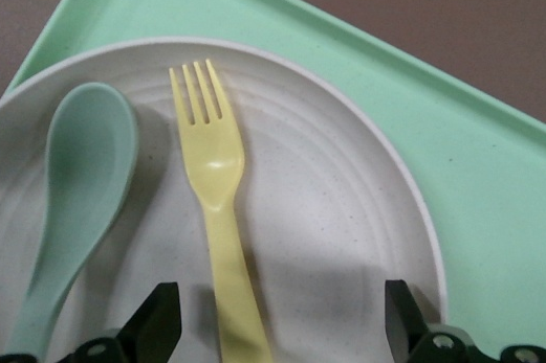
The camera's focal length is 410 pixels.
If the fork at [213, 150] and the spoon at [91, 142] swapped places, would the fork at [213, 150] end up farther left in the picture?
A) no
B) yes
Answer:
B
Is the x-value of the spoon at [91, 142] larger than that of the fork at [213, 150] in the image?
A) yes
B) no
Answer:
B
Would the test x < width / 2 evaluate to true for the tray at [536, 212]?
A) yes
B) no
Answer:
B
